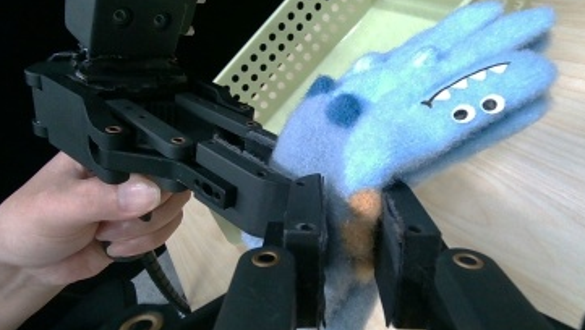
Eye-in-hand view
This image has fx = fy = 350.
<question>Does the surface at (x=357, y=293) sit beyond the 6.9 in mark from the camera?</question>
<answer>No</answer>
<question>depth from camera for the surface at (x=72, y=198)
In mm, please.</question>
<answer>The depth is 162 mm.</answer>
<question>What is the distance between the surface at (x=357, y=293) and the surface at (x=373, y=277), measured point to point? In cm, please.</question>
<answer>About 0.6 cm apart.</answer>
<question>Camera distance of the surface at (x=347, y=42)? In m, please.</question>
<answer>Close to 0.416 m.</answer>
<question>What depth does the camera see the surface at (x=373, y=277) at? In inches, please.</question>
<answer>It's 3.5 in away.</answer>
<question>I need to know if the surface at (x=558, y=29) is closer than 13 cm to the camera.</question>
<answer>No</answer>
